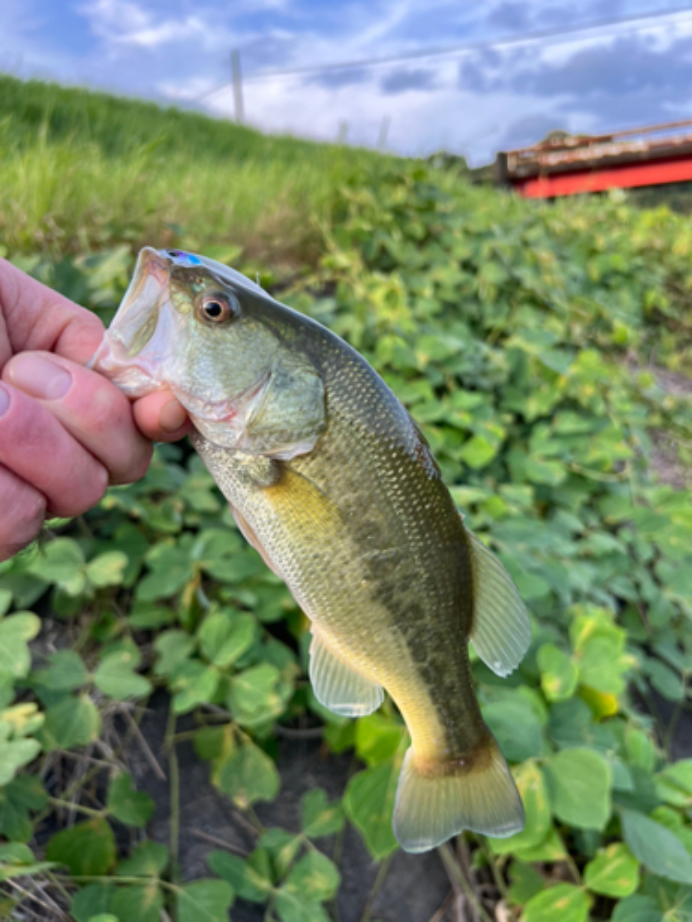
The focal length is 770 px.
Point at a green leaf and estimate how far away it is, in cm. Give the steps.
Pixel: (373, 806)
Edges: (375, 766), (377, 858)
Span in the image = sqrt((377 - 375)^2 + (858 - 766)^2) = 92 px
True span: about 6.5 cm
Distance from the camera = focal length * true span / span in the image = 770 * 6.5 / 92 = 54.4 cm
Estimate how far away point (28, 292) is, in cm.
46.8
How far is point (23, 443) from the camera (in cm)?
38.5
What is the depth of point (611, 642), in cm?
67.2
